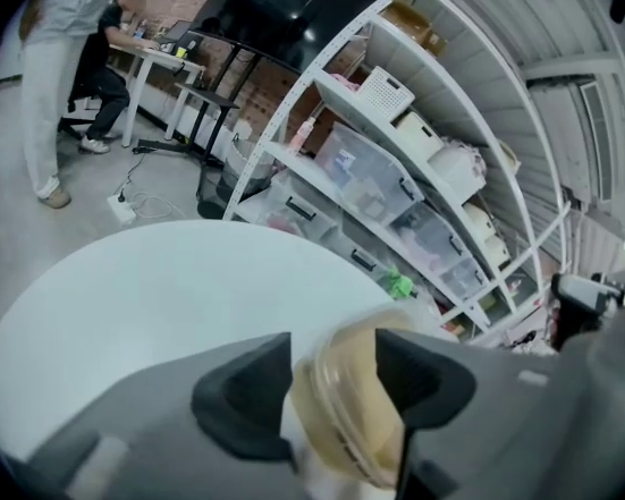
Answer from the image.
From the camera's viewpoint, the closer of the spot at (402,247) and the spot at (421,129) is the spot at (421,129).
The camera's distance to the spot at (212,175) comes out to 1226 mm.
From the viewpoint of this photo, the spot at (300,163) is 824 mm away.
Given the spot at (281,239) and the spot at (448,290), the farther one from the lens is the spot at (448,290).
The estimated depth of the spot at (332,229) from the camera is 946 mm.
